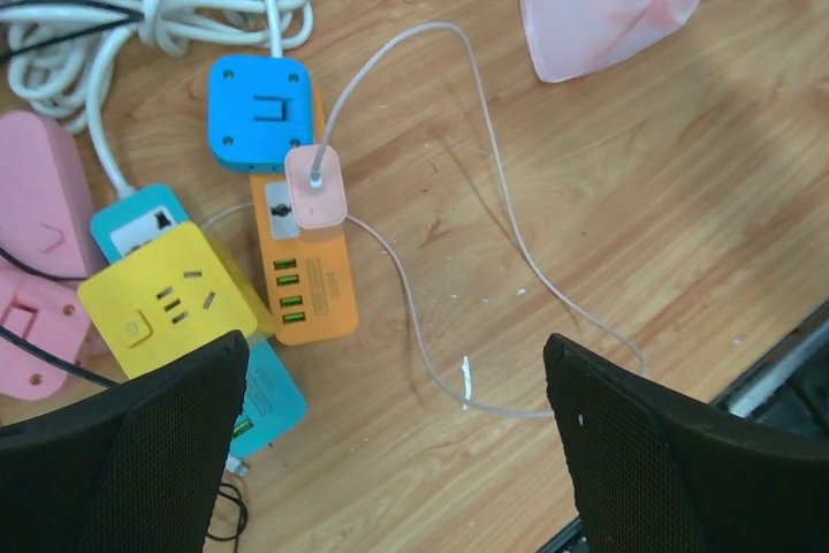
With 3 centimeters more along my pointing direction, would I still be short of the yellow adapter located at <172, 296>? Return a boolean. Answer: True
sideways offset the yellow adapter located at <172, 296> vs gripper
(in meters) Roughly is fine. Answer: It comes to 0.10 meters to the left.
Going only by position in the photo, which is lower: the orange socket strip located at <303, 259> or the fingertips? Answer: In the photo, the fingertips appear lower than the orange socket strip located at <303, 259>.
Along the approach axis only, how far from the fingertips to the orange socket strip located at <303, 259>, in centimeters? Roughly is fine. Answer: 11 centimeters along the approach axis.
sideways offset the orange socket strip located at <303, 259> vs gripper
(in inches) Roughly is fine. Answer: About 2 inches to the left.
